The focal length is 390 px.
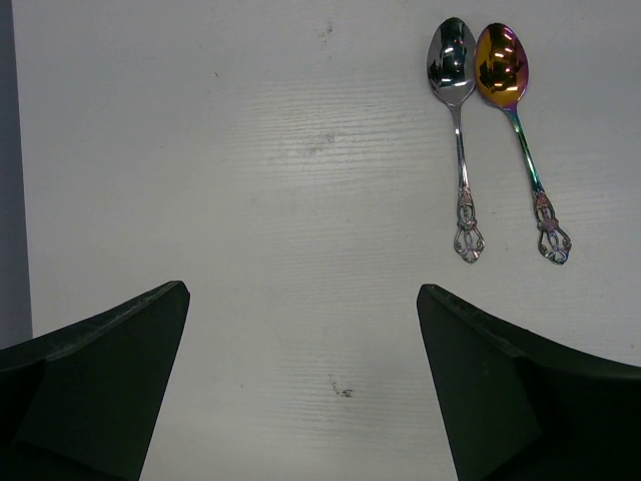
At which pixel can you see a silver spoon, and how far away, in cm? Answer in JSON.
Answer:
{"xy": [456, 120], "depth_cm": 27.4}

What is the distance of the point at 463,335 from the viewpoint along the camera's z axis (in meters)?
0.105

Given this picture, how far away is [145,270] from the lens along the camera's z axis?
327 mm

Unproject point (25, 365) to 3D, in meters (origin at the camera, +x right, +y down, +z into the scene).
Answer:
(-0.052, 0.021, 0.070)

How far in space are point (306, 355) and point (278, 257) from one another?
78 millimetres

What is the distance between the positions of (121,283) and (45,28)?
9.28 inches

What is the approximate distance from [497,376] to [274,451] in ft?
0.880

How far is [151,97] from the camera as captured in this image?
322mm

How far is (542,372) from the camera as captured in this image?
0.069m

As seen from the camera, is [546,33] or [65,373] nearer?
[65,373]

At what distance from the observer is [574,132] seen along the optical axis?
260 millimetres

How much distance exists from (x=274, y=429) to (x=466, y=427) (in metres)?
0.236

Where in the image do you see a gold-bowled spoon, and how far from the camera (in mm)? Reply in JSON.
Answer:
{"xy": [516, 120], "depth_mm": 265}

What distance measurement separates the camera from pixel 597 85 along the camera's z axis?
25.6 cm

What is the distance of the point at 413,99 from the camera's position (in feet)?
0.919

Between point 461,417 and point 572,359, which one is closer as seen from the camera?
point 572,359

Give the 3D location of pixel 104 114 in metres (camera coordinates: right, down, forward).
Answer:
(-0.181, -0.113, 0.332)

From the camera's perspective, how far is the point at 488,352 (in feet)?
0.294

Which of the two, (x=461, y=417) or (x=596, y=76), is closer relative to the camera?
(x=461, y=417)
